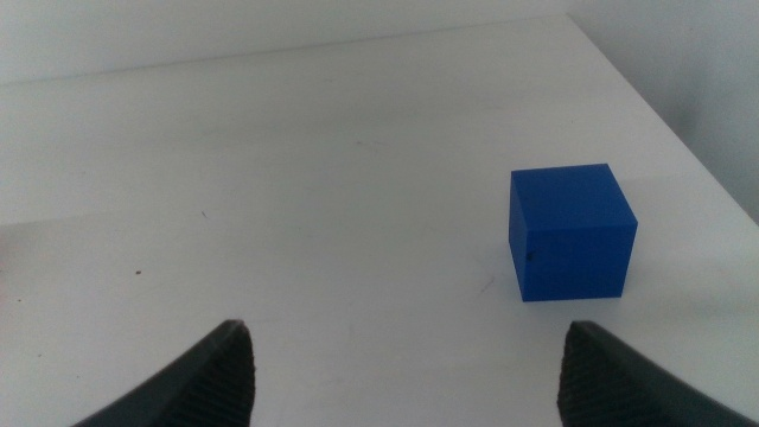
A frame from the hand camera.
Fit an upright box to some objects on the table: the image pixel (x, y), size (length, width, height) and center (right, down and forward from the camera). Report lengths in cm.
- blue cube: [572, 230]; [5.3, 4.7, 5.1]; [9.7, 1.2, 28.5] cm

